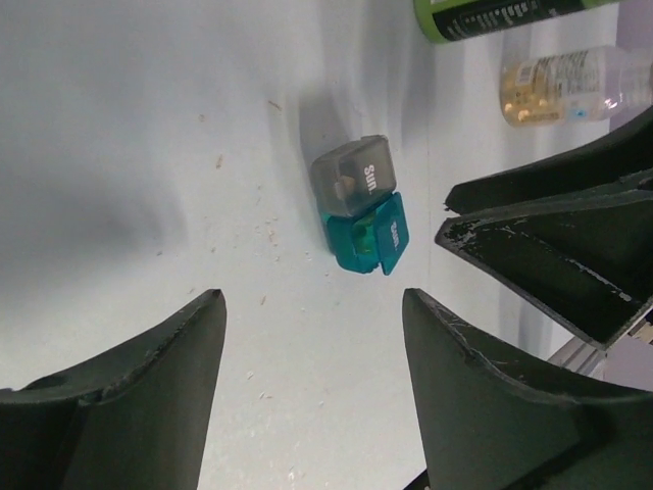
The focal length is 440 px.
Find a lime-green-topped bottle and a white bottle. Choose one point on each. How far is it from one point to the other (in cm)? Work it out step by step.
Lime-green-topped bottle: at (454, 19), depth ≈ 23.9 cm
White bottle: at (574, 87), depth ≈ 30.0 cm
Gap across the image ≈ 10.3 cm
Depth gap = 30.0 − 23.9 = 6.1 cm
Distance = √(gap across the image² + depth gap²) = √(10.3² + 6.1²) = 12.0 cm
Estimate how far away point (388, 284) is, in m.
0.258
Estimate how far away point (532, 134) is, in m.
0.386
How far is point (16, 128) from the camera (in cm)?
12.4
